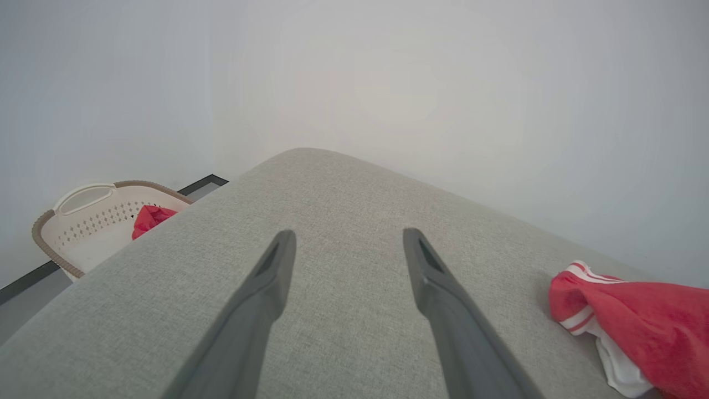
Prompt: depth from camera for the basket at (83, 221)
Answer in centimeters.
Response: 53.7 centimeters.

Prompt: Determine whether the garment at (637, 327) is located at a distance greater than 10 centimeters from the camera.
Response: Yes.

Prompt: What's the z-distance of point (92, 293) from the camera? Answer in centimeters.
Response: 20.2 centimeters.

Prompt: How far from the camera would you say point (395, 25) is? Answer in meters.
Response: 0.533 meters.

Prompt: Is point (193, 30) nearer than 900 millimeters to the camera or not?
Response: Yes.

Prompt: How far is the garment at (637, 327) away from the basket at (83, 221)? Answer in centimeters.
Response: 84.7 centimeters.

